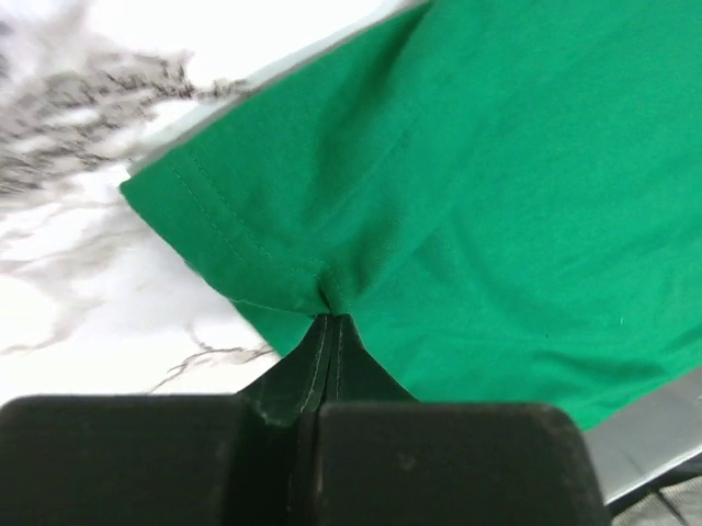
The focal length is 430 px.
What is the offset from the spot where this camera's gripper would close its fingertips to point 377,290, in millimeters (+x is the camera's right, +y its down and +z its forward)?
(16, -10, 25)

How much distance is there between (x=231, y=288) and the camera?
0.148 meters

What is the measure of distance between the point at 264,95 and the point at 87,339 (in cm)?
10.2

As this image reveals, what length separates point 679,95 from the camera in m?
0.166

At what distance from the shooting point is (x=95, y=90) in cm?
10.1

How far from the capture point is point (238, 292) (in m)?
0.150

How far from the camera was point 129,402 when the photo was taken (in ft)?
0.112

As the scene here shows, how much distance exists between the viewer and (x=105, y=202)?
0.388ft

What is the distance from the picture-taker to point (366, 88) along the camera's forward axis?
122 millimetres

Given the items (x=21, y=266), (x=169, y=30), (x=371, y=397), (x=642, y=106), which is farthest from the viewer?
(x=642, y=106)

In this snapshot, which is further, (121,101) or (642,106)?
(642,106)

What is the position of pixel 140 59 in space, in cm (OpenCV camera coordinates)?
(-5.0, -4.9, 10.0)

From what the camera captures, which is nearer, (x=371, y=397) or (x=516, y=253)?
(x=371, y=397)

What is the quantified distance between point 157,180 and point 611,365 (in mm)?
305

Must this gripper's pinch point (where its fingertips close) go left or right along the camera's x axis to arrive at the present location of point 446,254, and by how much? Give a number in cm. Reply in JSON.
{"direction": "right", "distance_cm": 4.4}

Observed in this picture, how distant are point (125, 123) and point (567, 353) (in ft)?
0.855

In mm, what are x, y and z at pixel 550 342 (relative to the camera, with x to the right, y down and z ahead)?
(113, 43, 246)

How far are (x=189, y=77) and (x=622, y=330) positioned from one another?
284 mm

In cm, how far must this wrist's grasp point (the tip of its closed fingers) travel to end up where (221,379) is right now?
6.7

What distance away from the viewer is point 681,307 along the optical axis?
28.3 cm

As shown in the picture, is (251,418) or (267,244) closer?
(251,418)

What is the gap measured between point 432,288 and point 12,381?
0.521ft

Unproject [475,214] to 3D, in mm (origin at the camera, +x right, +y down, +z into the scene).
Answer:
(48, -21, 170)

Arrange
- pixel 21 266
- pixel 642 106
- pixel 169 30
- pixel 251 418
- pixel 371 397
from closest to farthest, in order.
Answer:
1. pixel 251 418
2. pixel 371 397
3. pixel 169 30
4. pixel 21 266
5. pixel 642 106

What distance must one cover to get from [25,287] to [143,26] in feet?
0.275

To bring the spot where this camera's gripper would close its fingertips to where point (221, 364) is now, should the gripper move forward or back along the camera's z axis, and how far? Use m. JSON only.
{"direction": "forward", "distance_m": 0.027}

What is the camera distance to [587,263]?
21.5 centimetres
